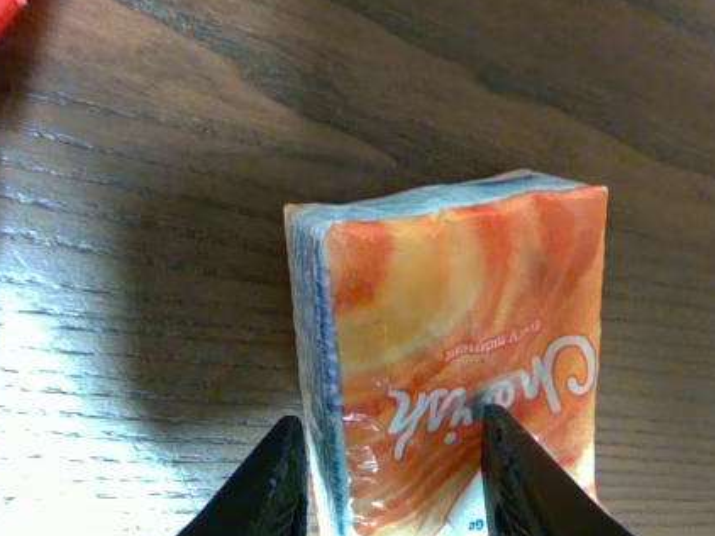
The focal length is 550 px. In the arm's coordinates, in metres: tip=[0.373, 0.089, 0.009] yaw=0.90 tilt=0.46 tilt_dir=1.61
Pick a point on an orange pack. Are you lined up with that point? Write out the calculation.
Orange pack: pixel (454, 329)
Going straight down, the gripper lands at: (378, 460)
Offset right in the image ~ 0.010 m
Offset up in the image ~ 0.024 m
Image right, in the arm's axes = (cos(yaw), sin(yaw)) = (cos(0.90), sin(0.90)) = (0.622, 0.783)
Image up, in the arm's axes = (-sin(yaw), cos(yaw)) = (-0.783, 0.622)
Move = offset right * image right + offset up * image up = 0.010 * (0.622, 0.783) + 0.024 * (-0.783, 0.622) = (-0.013, 0.023) m
Target = tip + move = (0.373, 0.089) + (-0.013, 0.023) = (0.360, 0.112) m
Distance to move = sqrt((-0.013)**2 + 0.023**2) = 0.026 m
Lined up (within 0.02 m)? 0.026 >= 0.02, so no
